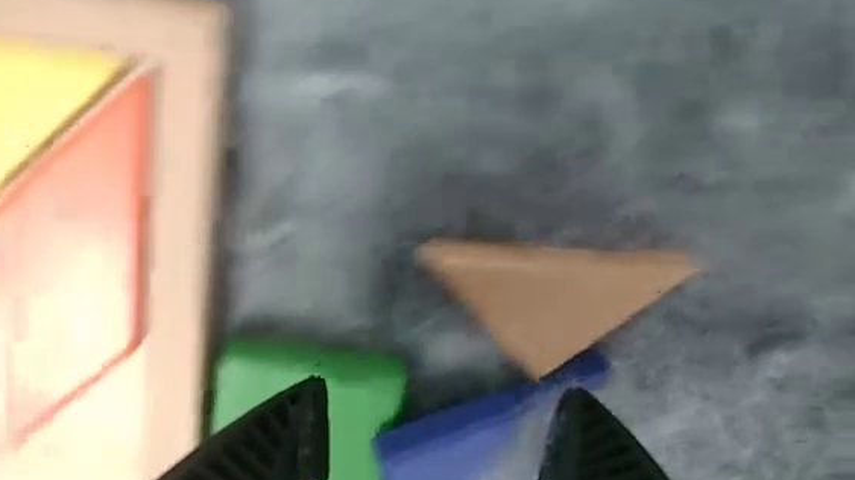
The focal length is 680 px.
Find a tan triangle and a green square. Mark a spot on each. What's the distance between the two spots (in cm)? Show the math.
Tan triangle: pixel (552, 295), depth ≈ 12.4 cm
Green square: pixel (356, 430), depth ≈ 13.5 cm
Gap in the image plane ≈ 4.5 cm
Depth gap = 13.5 - 12.4 = 1.1 cm
Distance = √(gap in the image plane² + depth gap²) = √(4.5² + 1.1²) = 4.6 cm
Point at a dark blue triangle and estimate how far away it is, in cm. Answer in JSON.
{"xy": [453, 461], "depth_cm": 13.2}
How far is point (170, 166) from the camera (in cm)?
11.7
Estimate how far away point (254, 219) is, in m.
0.13
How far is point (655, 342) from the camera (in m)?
0.14
